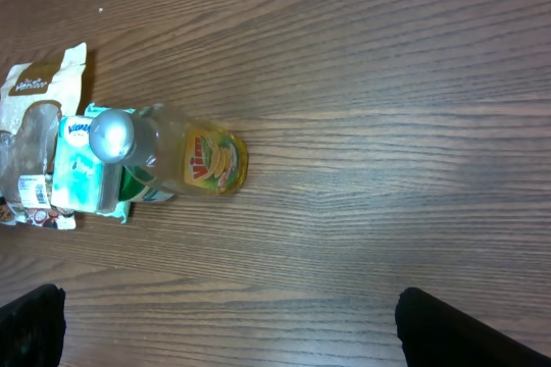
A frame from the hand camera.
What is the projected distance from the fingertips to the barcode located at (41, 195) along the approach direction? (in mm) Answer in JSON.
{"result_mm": 267}

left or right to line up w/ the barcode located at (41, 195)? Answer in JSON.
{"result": "left"}

